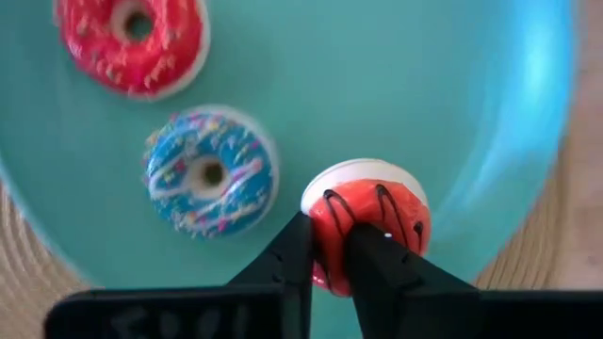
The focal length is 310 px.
(1) If I wanted my jaws lined up with the red donut located at (370, 212), how far would I slide sideways? No need to be exact.
Solution: Right by 0.01m
